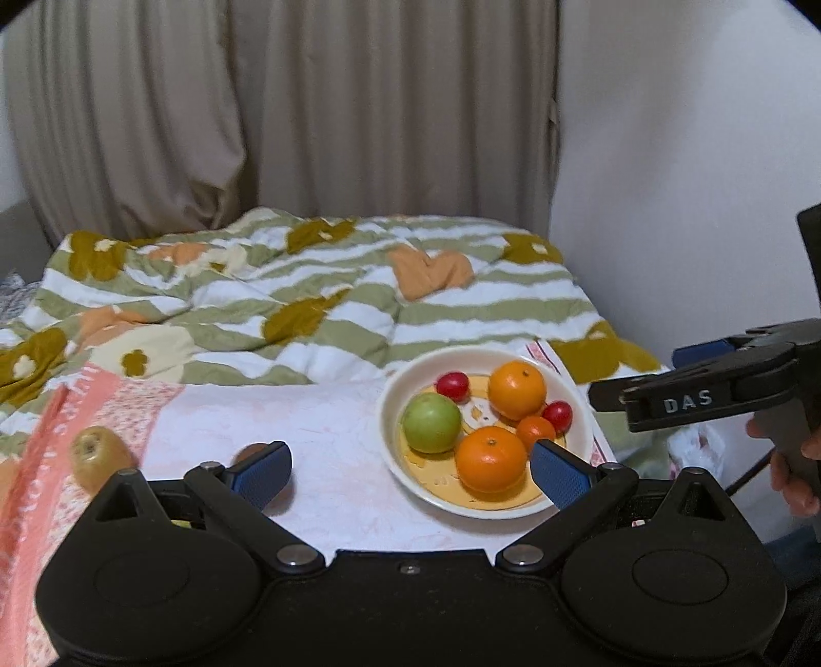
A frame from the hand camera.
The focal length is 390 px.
Can you estimate how wide the small green apple actually is? Answer in cm.

5.1 centimeters

Tell which is farther away: the striped quilt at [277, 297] or the small green apple.

the striped quilt

